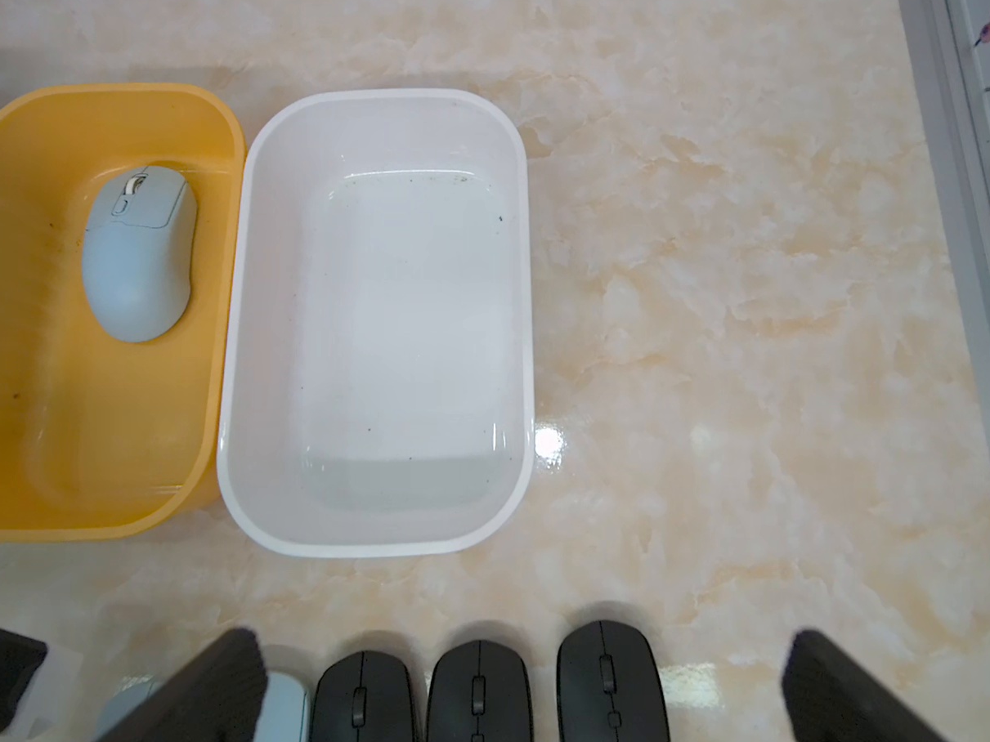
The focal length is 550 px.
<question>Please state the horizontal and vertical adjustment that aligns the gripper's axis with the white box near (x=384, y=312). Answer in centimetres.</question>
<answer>You'd move 9.5cm to the left and 4.9cm down.</answer>
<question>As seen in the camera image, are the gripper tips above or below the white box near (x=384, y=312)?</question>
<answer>The gripper tips appear below the white box near (x=384, y=312) in the camera image.</answer>
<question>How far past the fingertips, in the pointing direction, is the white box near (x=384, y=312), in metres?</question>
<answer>Roughly 0.274m.</answer>
